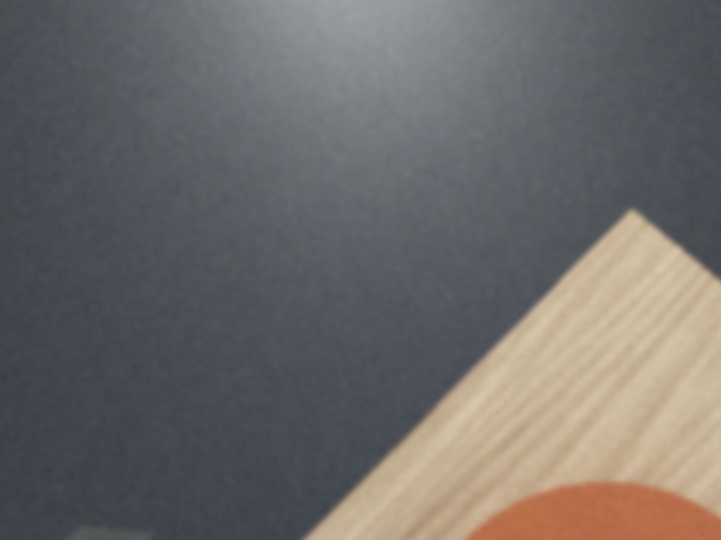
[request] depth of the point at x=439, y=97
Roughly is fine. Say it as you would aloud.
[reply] Three hundred sixty millimetres.
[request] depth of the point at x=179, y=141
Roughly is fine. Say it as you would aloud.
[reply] Three hundred seventy-three millimetres.
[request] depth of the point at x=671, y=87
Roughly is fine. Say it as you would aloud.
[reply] Three hundred forty-five millimetres.
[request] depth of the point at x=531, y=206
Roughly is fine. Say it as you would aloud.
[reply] Three hundred thirty-seven millimetres.
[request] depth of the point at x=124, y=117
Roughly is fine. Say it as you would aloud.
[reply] Three hundred eighty-two millimetres.
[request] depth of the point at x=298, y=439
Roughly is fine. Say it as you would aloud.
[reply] Three hundred twenty millimetres.
